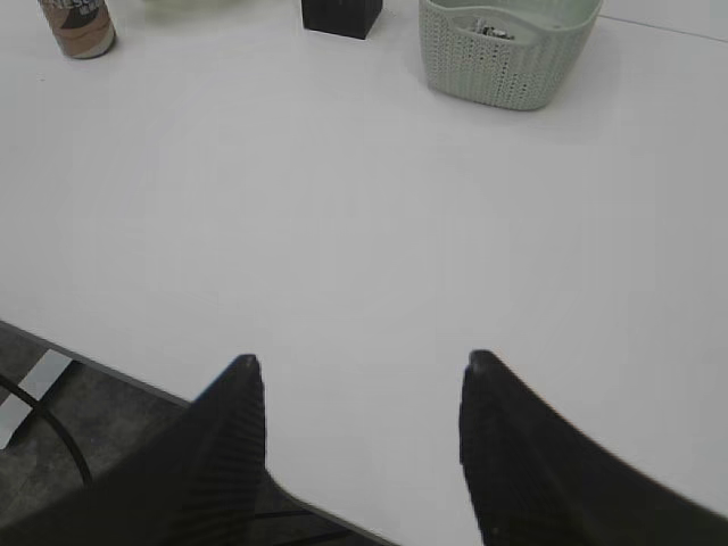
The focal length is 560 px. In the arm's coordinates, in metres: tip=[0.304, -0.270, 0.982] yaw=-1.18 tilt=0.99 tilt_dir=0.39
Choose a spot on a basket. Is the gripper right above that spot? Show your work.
Basket: pixel (501, 64)
Where the gripper would land: (354, 515)
Offset right in the image ≈ 0.131 m
Offset up in the image ≈ 0.350 m
Image right, in the arm's axes = (cos(yaw), sin(yaw)) = (cos(-1.18), sin(-1.18)) = (0.381, -0.925)
Image up, in the arm's axes = (-sin(yaw), cos(yaw)) = (0.925, 0.381)
Move = offset right × image right + offset up × image up = 0.131 × (0.381, -0.925) + 0.350 × (0.925, 0.381) = (0.374, 0.012) m
New position = tip + move = (0.304, -0.270) + (0.374, 0.012) = (0.678, -0.258) m
Distance to move = √(0.374² + 0.012²) = 0.374 m
Lined up (within 0.02 m)? 0.374 ≥ 0.02, so no
